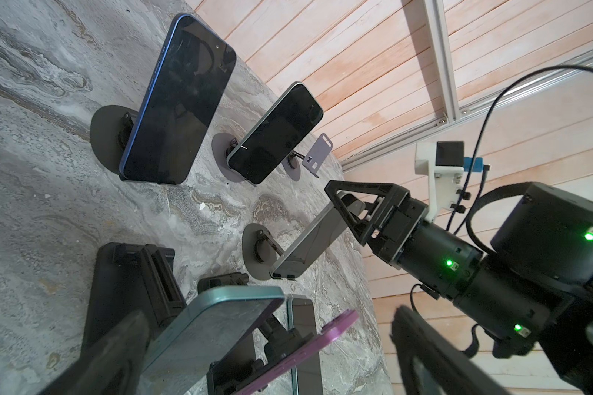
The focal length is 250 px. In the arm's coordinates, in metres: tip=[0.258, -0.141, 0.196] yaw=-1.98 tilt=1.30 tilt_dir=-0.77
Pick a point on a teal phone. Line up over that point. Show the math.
Teal phone: pixel (212, 320)
Spot straight below the gripper: (179, 334)
Error right in the image: about 0.012 m
Error up in the image: about 0.006 m
Image right, in the arm's axes = (cos(yaw), sin(yaw)) = (cos(-1.98), sin(-1.98)) = (-0.398, -0.917)
Image up, in the arm's axes = (-sin(yaw), cos(yaw)) = (0.917, -0.398)
Move = error right * image right + error up * image up = 0.012 * (-0.398, -0.917) + 0.006 * (0.917, -0.398) = (0.001, -0.013) m
Target = tip + move = (0.258, -0.141) + (0.001, -0.013) = (0.259, -0.154) m
Distance to move = sqrt(0.001^2 + (-0.013)^2) = 0.013 m
Lined up already (within 0.02 m)? 0.013 < 0.02, so yes
